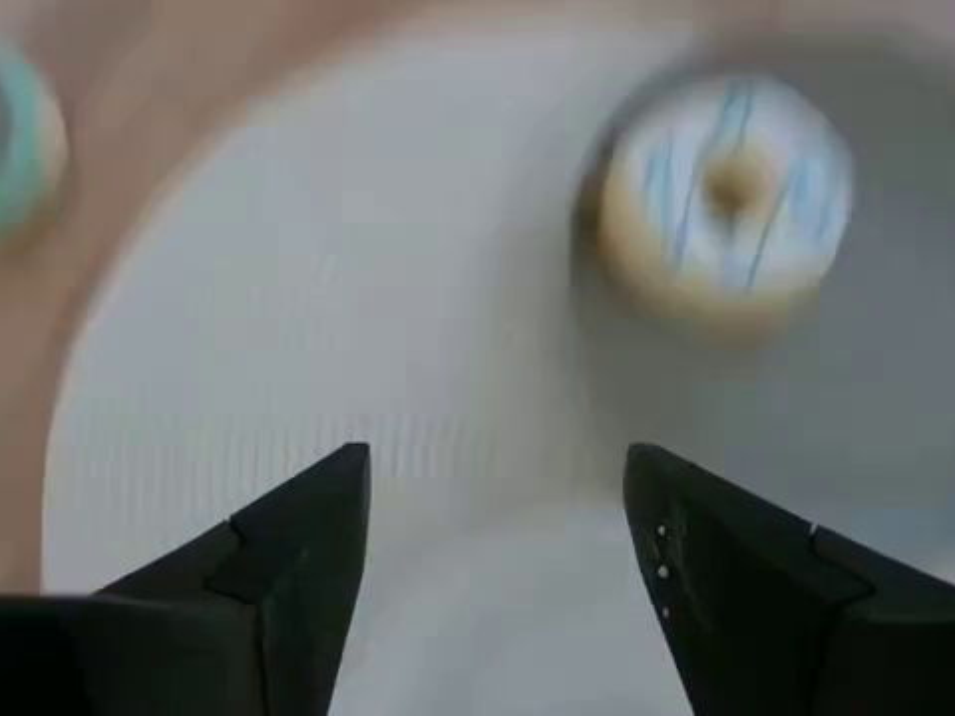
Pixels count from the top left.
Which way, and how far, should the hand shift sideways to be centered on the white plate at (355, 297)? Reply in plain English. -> The arm's lateral step to align the jaws with the white plate at (355, 297) is 44 millimeters to the left.
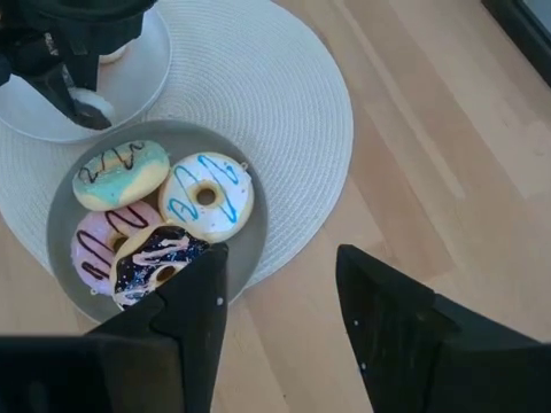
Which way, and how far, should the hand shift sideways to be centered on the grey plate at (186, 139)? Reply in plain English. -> The arm's lateral step to align the jaws with the grey plate at (186, 139) is 74 millimeters to the left.
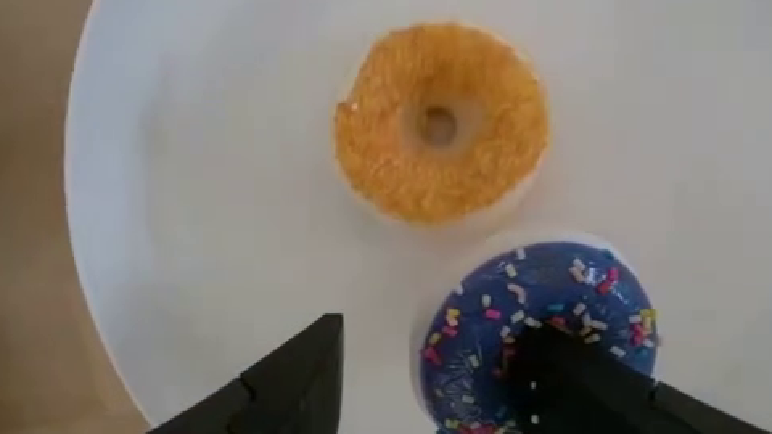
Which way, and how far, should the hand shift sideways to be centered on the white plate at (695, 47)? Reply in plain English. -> The arm's lateral step to align the jaws with the white plate at (695, 47) is 69 millimeters to the right.
